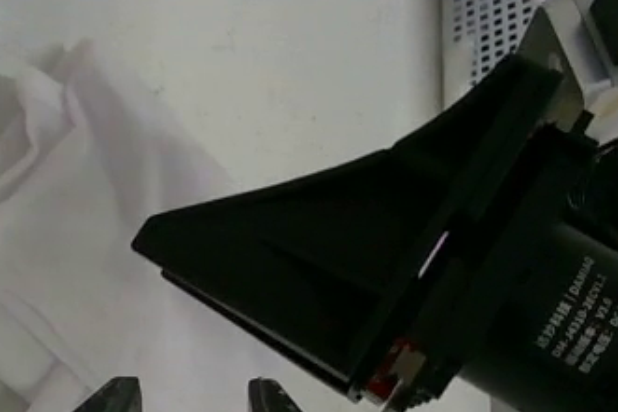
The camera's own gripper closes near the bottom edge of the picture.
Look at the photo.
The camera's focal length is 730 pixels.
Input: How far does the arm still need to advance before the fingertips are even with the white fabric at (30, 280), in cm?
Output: 11.4 centimetres
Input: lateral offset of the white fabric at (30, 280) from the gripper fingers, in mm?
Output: left by 69 millimetres
